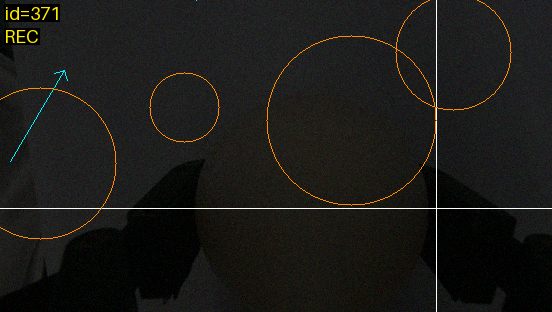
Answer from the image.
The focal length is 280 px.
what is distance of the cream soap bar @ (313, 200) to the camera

6.8 centimeters

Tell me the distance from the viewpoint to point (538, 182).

10.4 centimeters

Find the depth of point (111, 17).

11.6 centimeters

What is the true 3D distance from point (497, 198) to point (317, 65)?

8.5 centimeters

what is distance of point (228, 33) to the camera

11.3 centimeters

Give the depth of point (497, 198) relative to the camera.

10.5 centimeters

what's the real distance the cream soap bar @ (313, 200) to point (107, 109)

9.5 centimeters

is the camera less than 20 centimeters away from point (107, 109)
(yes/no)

yes

